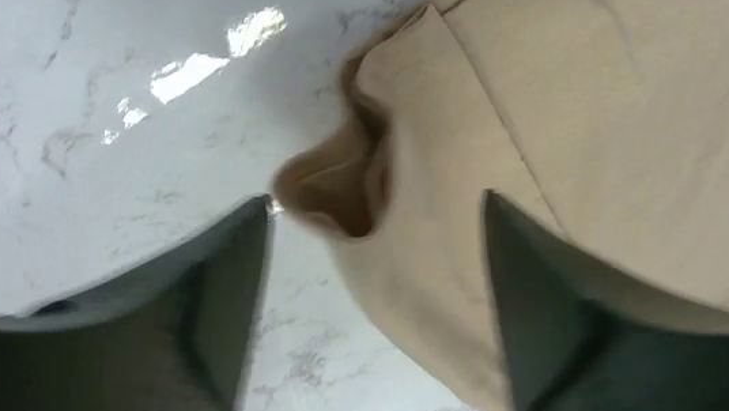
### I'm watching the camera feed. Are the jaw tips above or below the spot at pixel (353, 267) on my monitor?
Above.

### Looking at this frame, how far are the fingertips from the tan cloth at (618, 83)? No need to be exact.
About 147 millimeters.

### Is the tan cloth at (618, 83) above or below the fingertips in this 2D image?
Above.

